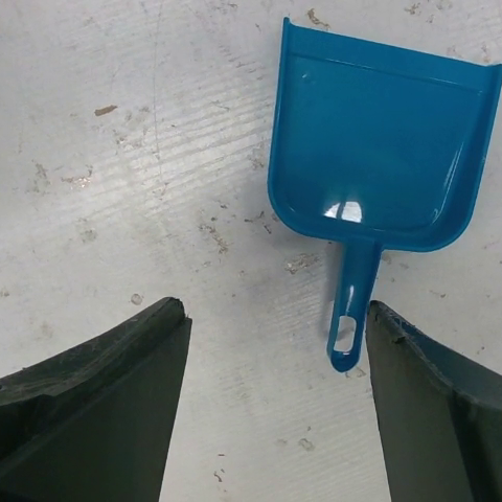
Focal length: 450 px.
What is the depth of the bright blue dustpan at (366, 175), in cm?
25.4
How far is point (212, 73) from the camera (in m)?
0.251
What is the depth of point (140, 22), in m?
0.244
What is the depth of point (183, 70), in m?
0.250
